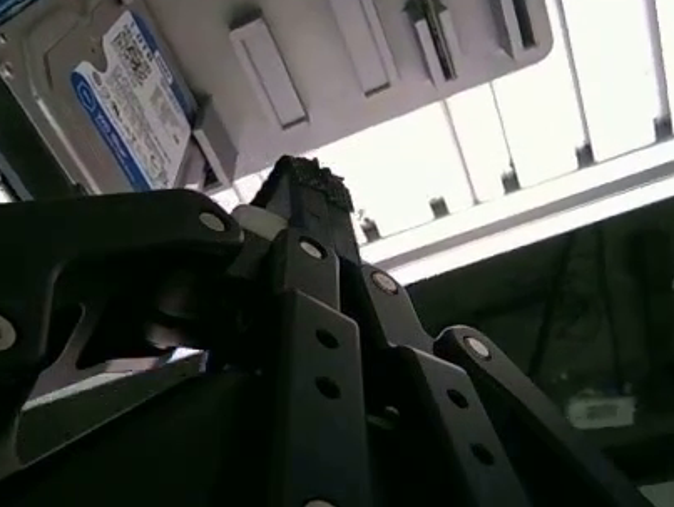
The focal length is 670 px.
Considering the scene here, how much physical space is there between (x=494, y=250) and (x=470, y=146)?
68mm

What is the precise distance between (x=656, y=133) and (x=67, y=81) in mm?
300

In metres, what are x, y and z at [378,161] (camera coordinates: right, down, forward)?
(0.022, -0.049, 0.359)

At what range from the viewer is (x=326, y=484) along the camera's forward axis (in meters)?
0.069

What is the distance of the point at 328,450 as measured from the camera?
0.073 m

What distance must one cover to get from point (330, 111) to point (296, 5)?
0.177 feet

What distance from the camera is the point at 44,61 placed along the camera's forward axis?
0.610 feet

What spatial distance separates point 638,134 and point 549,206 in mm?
57

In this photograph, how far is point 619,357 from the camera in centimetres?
153.6

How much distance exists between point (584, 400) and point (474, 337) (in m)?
1.605

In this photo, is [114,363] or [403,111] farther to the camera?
[403,111]

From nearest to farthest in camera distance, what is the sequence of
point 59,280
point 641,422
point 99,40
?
1. point 59,280
2. point 99,40
3. point 641,422

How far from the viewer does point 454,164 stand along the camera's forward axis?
0.364 m

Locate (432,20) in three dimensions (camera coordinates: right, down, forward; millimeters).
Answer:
(40, -100, 289)

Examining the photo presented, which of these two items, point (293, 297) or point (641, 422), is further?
point (641, 422)

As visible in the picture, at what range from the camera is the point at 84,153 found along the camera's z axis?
0.193 metres

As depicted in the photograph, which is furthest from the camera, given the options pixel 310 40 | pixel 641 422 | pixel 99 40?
pixel 641 422

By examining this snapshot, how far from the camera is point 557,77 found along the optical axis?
1.117 ft

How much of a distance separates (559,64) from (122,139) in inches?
8.73

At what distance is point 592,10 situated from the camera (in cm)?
32.3

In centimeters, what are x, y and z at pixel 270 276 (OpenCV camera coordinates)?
(-1.1, 0.4, 10.8)

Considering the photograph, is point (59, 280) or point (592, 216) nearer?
point (59, 280)

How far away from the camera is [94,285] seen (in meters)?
0.093
